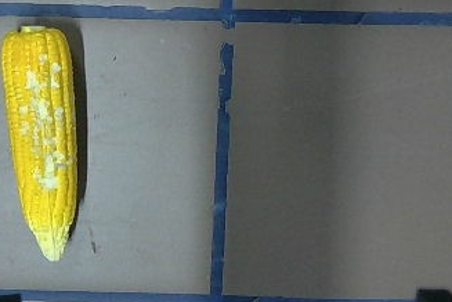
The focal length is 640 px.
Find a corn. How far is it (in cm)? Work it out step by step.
Position in the image: (36, 57)
Edges: (32, 27), (57, 260)
Apparent size = √((57 − 32)² + (260 − 27)²) = 234 px
Real size ≈ 18.2 cm
Depth = focal length × real size / apparent size = 640 × 18.2 / 234 = 49.8 cm
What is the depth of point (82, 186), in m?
0.517
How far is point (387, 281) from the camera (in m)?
0.529
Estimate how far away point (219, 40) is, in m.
0.494
